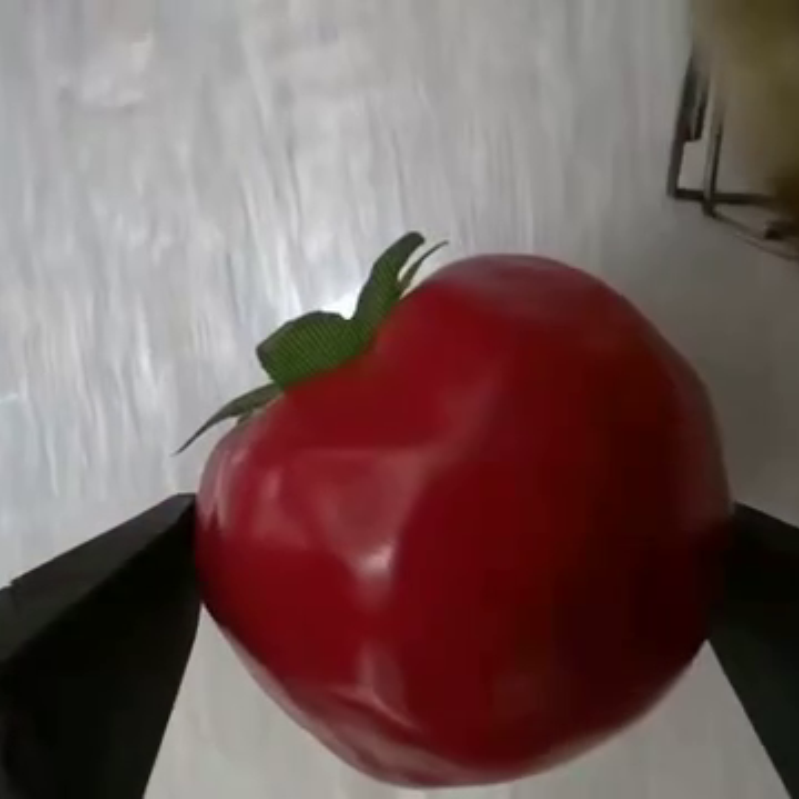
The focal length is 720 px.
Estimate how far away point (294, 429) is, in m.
0.084
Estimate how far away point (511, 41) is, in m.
0.126
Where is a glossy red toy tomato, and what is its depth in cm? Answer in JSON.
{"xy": [467, 516], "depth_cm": 7.3}
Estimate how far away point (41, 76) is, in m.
0.145
